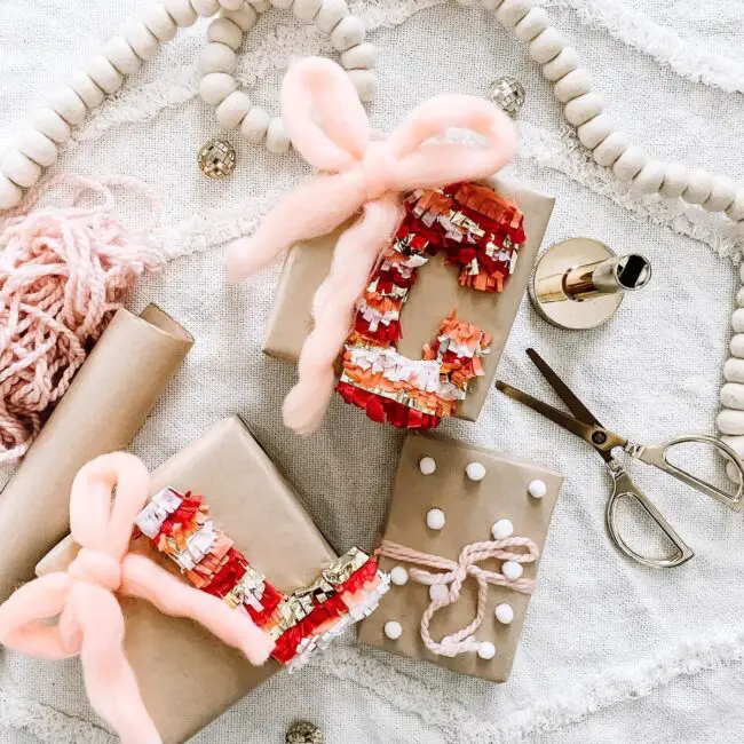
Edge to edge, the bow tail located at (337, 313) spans 2.4 centimeters.
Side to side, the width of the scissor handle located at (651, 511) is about 3.7 centimeters.
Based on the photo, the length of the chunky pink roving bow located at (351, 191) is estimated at 20.7 centimeters.
